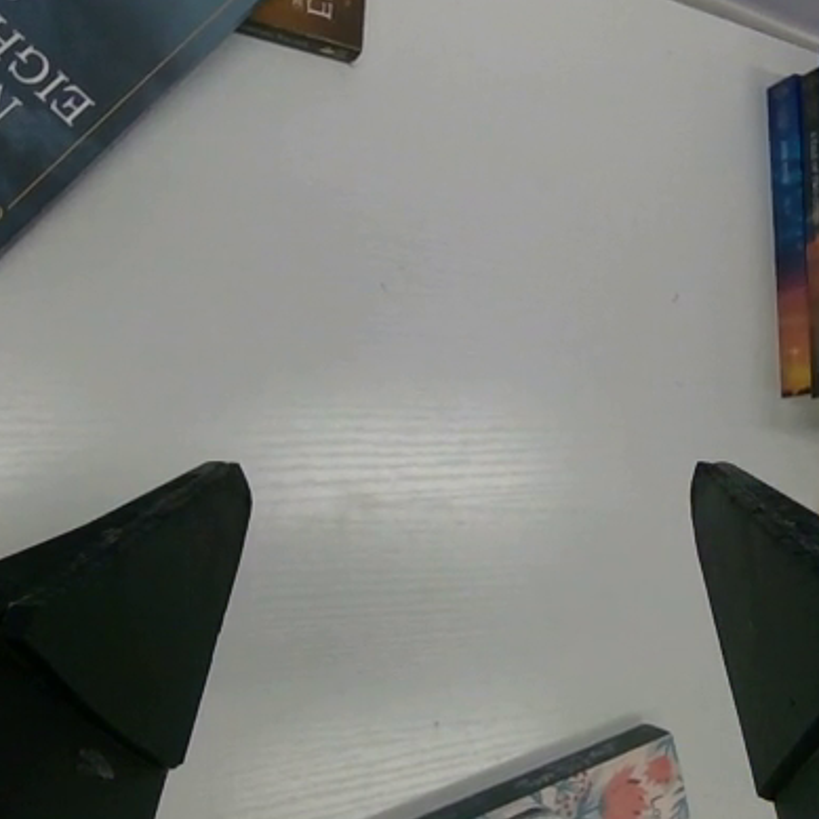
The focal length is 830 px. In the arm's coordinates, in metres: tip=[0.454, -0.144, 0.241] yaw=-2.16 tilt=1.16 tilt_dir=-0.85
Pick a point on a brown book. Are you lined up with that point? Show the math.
Brown book: at (312, 13)
Spot straight below the gripper: (221, 523)
Error right in the image ≈ 0.023 m
Error up in the image ≈ 0.227 m
Image right, in the arm's axes = (cos(yaw), sin(yaw)) = (cos(-2.16), sin(-2.16)) = (-0.556, -0.831)
Image up, in the arm's axes = (-sin(yaw), cos(yaw)) = (0.831, -0.556)
Move = error right × image right + error up × image up = 0.023 × (-0.556, -0.831) + 0.227 × (0.831, -0.556) = (0.176, -0.145) m
Goal = tip + move = (0.454, -0.144) + (0.176, -0.145) = (0.630, -0.289) m
Distance to move = √(0.176² + (-0.145)²) = 0.228 m
Lined up (within 0.02 m)? 0.228 ≥ 0.02, so no
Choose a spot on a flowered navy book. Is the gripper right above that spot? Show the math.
Flowered navy book: at (603, 813)
Spot straight below the gripper: (221, 523)
Error right in the image ≈ 0.180 m
Error up in the image ≈ -0.137 m
Image right, in the arm's axes = (cos(yaw), sin(yaw)) = (cos(-2.16), sin(-2.16)) = (-0.556, -0.831)
Image up, in the arm's axes = (-sin(yaw), cos(yaw)) = (0.831, -0.556)
Move = error right × image right + error up × image up = 0.180 × (-0.556, -0.831) + (-0.137) × (0.831, -0.556) = (-0.214, -0.073) m
Goal = tip + move = (0.454, -0.144) + (-0.214, -0.073) = (0.240, -0.217) m
Distance to move = √((-0.214)² + (-0.073)²) = 0.226 m
Lined up (within 0.02 m)? 0.226 ≥ 0.02, so no
